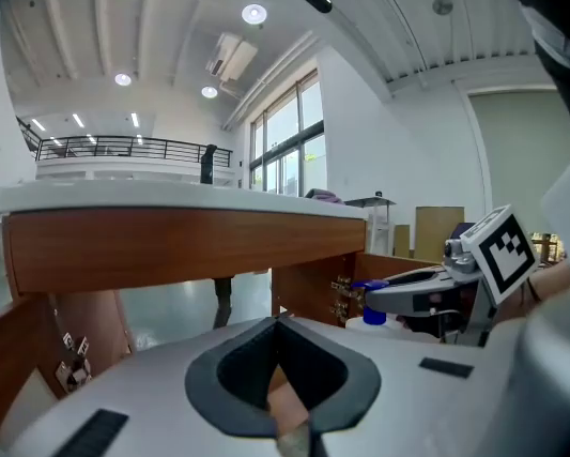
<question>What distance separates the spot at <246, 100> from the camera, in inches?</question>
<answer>about 173.6 in</answer>
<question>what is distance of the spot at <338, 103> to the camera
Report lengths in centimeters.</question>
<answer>about 252.2 cm</answer>
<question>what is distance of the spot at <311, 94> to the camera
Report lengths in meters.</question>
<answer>about 3.367 m</answer>
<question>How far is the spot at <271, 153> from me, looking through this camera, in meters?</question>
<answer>about 4.491 m</answer>
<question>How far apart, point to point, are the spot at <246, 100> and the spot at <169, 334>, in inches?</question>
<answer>about 240.9 in</answer>
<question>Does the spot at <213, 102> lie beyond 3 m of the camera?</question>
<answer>yes</answer>
